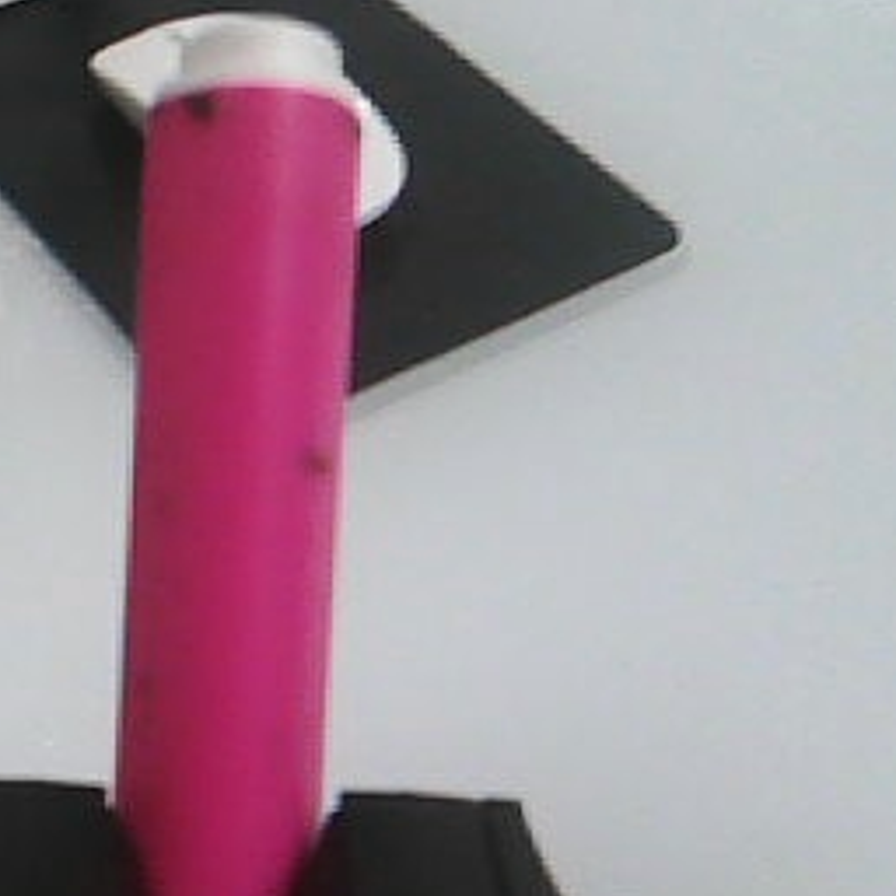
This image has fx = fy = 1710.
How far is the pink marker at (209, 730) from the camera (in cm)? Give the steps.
Actual span ≈ 1.4 cm
Opposite edges: (119, 727), (322, 735)
Span in pixels = √((322 − 119)² + (735 − 727)²) = 203 px
Distance = focal length × actual span ÷ span in pixels = 1710 × 1.4 ÷ 203 = 11.8 cm
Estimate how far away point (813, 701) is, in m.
0.393
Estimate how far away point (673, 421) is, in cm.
45.3
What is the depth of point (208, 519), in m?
0.112
